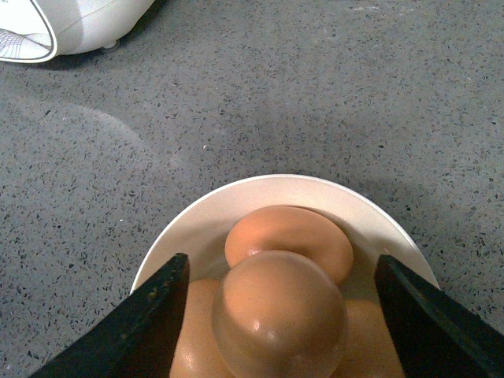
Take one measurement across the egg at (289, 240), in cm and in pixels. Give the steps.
Real size: about 5.3 cm
Opposite edges: (230, 231), (352, 251)
Size in the image = sqrt((352 - 230)^2 + (251 - 231)^2) = 124 px
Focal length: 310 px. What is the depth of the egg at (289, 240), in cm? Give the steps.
Depth = focal length * real size / size in the image = 310 * 5.3 / 124 = 13.2 cm
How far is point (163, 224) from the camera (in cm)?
18.7
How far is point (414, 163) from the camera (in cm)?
18.1
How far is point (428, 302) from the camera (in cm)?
7.5
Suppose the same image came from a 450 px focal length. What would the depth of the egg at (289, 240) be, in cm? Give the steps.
Depth = focal length * real size / size in the image = 450 * 5.3 / 124 = 19.2 cm
